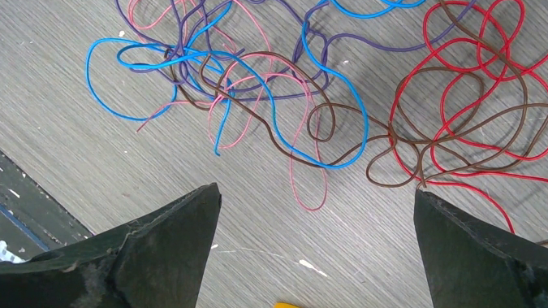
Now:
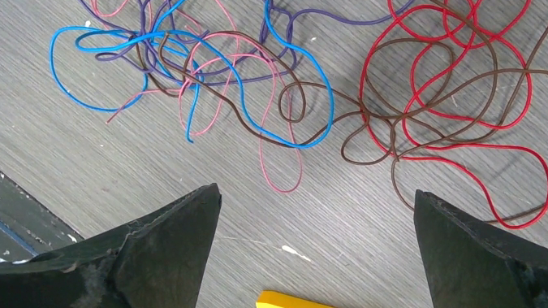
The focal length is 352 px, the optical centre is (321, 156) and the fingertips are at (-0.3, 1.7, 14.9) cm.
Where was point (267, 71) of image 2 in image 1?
[297, 90]
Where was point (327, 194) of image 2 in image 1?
[348, 212]
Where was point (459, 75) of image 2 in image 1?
[488, 105]
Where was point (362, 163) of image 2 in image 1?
[386, 185]
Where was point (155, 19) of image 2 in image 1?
[190, 34]
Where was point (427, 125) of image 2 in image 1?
[453, 152]
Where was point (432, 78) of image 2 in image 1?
[461, 107]
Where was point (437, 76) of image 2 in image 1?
[467, 106]
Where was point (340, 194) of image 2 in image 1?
[361, 213]
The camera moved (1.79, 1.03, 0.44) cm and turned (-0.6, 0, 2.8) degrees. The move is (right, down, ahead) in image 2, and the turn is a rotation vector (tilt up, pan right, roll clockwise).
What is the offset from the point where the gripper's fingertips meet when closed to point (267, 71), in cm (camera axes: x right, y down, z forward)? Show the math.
Match in image 1: (297, 90)
Lens distortion: small
Without the rotation = (297, 90) rotated by (0.6, 0, -2.8) degrees = (294, 87)
Disparity in x = 294 - 267 = 27 px
Pixels from centre = 294 - 321 = -27 px
Depth = (focal length * move right - pixels from centre * move ahead) / disparity = (352 * 1.79 - (-27) * 0.44) / 27 = (630.08 - (-11.88)) / 27 = 641.96 / 27 = 23.8 cm
Right of the camera = (x - centre x) * depth / focal length = (267 - 321) * 23.8 / 352 = -3.7 cm
Down from the camera = (y - centre y) * depth / focal length = (71 - 156) * 23.8 / 352 = -5.7 cm
Offset = (right, down, depth) - fingertips = (-3.7, -5.7, 23.8) - (-0.3, 1.7, 14.9) = (-3.4, -7.4, 8.9) cm
Would closing now pinch that exact spot? no
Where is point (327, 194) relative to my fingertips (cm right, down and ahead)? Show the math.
Match in image 1: (348, 212)
Lens distortion: small
Without the rotation = (348, 212) rotated by (0.6, 0, -2.8) degrees = (351, 207)
Disparity in x = 351 - 327 = 24 px
Pixels from centre = 351 - 321 = 30 px
Depth = (focal length * move right - pixels from centre * move ahead) / disparity = (352 * 1.79 - 30 * 0.44) / 24 = (630.08 - 13.2) / 24 = 616.88 / 24 = 25.7 cm
Right of the camera = (x - centre x) * depth / focal length = (327 - 321) * 25.7 / 352 = 0.4 cm
Down from the camera = (y - centre y) * depth / focal length = (194 - 156) * 25.7 / 352 = 2.8 cm
Offset = (right, down, depth) - fingertips = (0.4, 2.8, 25.7) - (-0.3, 1.7, 14.9) = (0.7, 1.1, 10.8) cm
Would closing now pinch that exact spot? no
